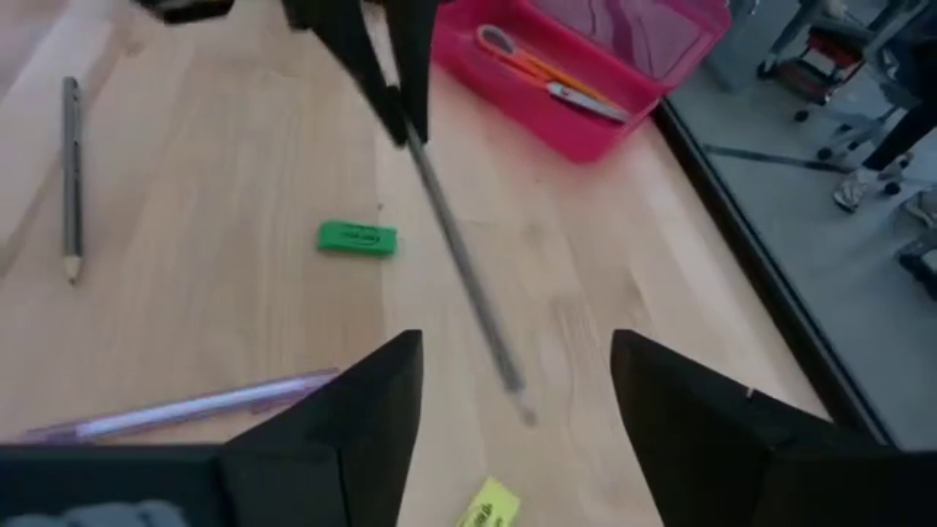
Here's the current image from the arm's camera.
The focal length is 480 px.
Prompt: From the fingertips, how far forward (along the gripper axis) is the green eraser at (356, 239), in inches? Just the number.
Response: 7.4

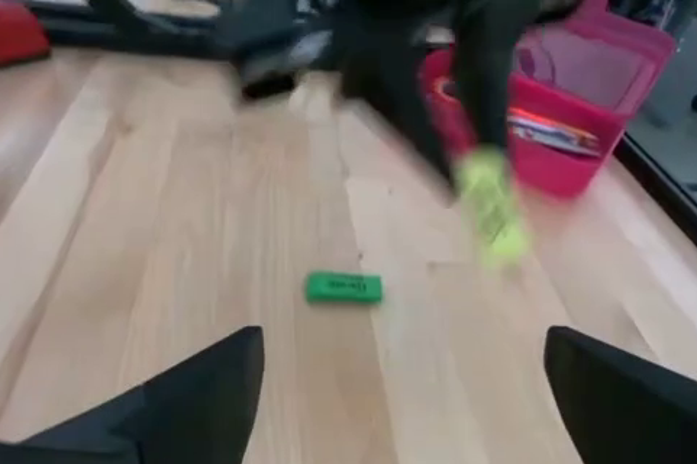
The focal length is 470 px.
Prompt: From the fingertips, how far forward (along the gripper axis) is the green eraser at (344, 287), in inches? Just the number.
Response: 7.0

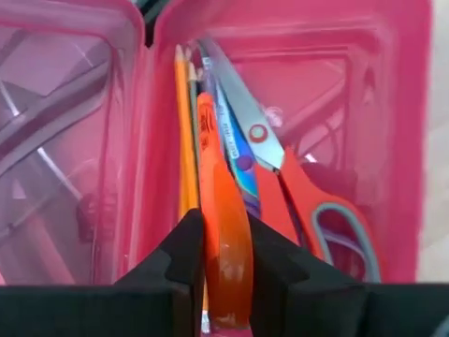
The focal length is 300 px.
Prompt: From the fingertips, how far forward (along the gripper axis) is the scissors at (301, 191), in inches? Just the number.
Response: 2.2

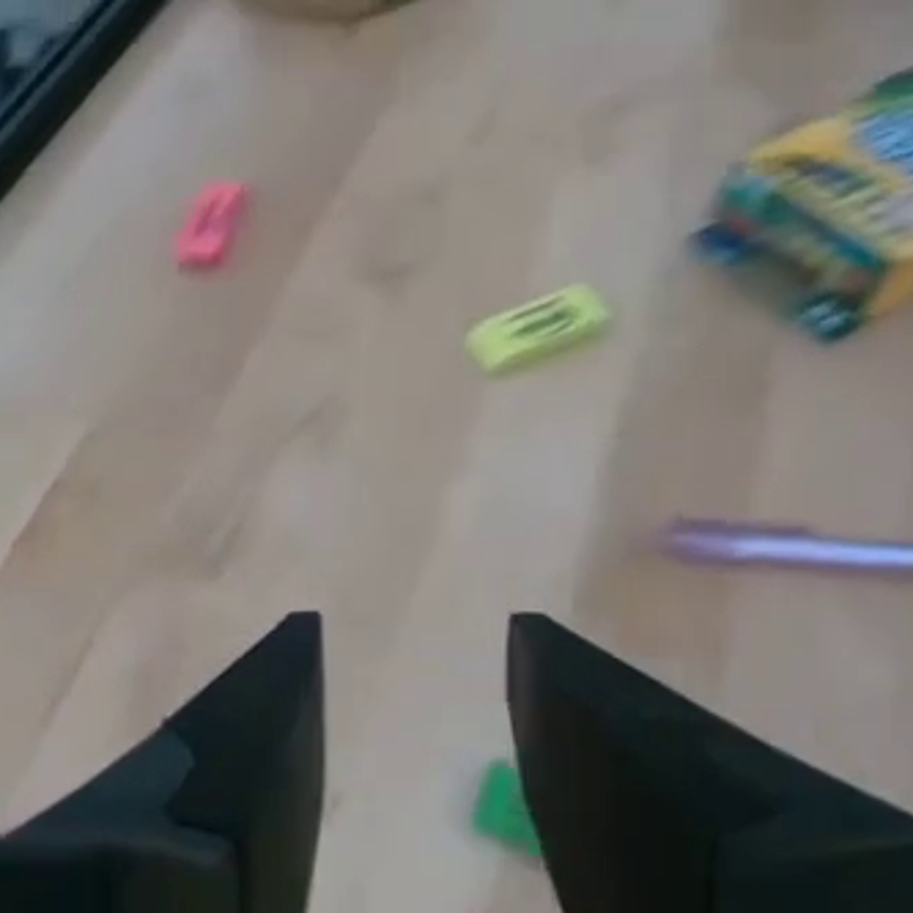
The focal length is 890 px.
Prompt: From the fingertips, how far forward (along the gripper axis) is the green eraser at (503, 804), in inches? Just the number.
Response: 3.9

